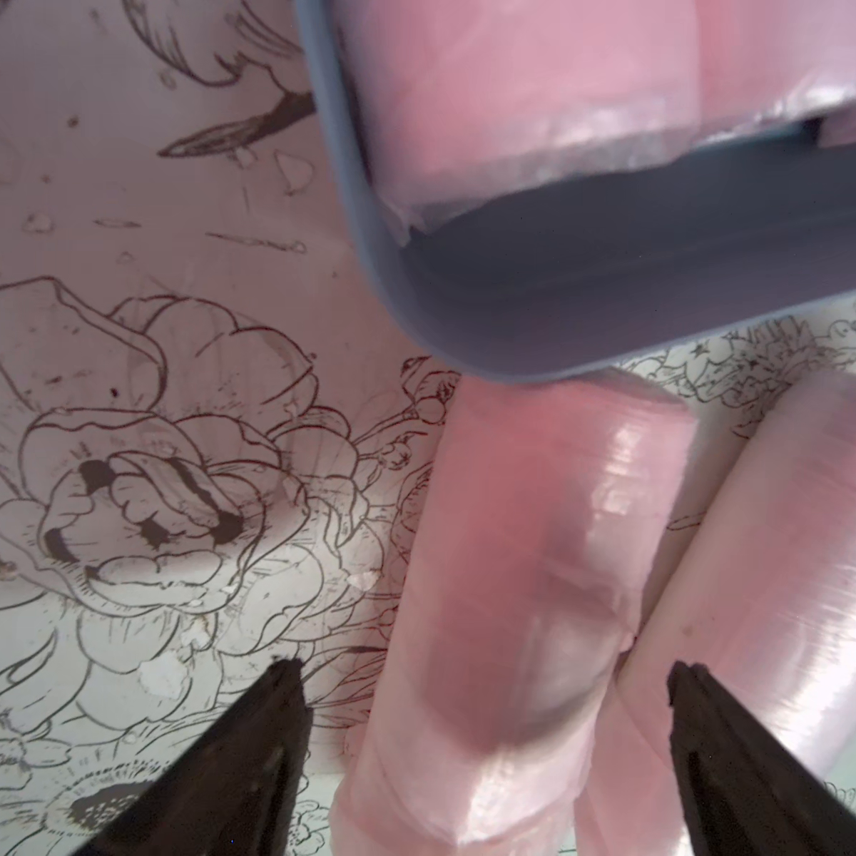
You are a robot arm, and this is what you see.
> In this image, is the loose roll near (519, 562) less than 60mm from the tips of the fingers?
Yes
